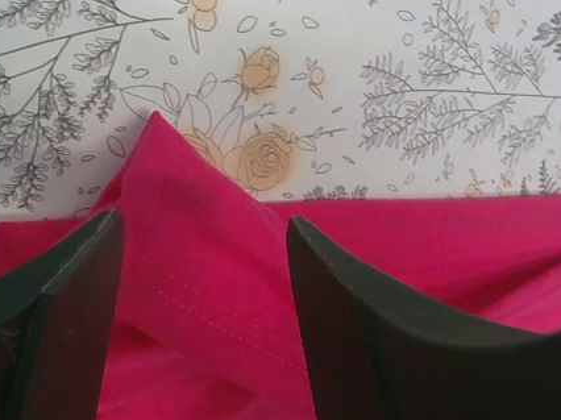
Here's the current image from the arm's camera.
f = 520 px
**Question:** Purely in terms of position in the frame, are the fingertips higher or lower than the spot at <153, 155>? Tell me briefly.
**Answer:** The fingertips are lower in the frame.

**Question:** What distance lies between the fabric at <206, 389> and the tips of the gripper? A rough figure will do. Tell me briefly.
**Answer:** Approximately 13 centimeters.

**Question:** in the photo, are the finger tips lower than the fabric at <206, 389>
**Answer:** No.

